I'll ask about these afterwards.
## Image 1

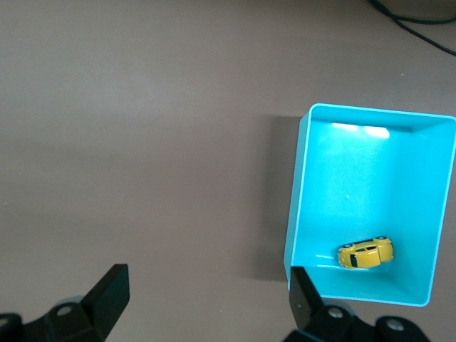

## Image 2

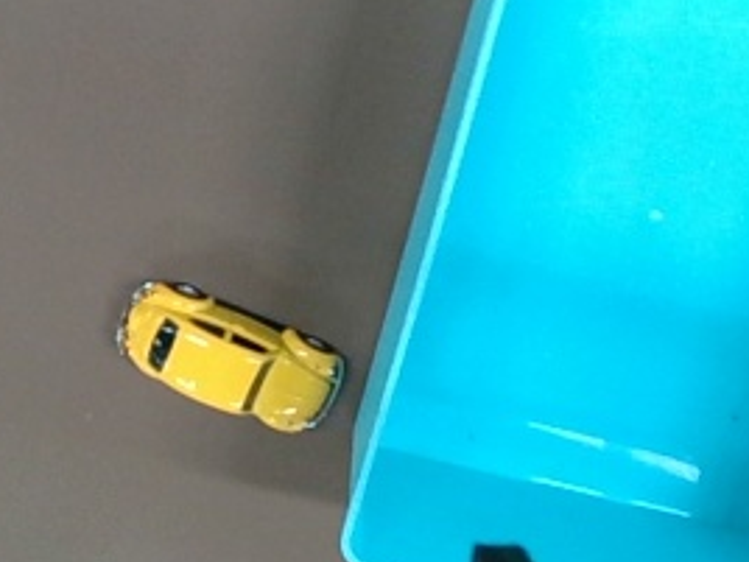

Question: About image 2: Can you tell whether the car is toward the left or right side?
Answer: Left.

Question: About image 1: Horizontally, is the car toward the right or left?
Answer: Right.

